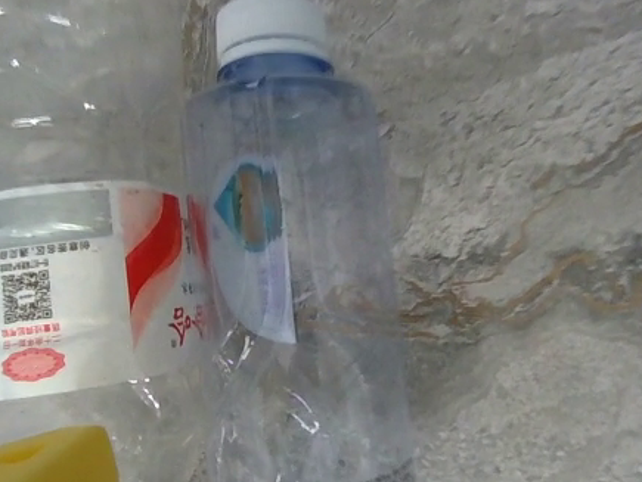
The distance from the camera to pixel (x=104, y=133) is 21.0 cm.
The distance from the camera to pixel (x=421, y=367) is 18.2 cm.
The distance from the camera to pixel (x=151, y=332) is 14.7 cm.
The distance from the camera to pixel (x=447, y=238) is 18.3 cm.
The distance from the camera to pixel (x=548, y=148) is 17.9 cm.
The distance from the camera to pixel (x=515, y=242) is 17.9 cm.
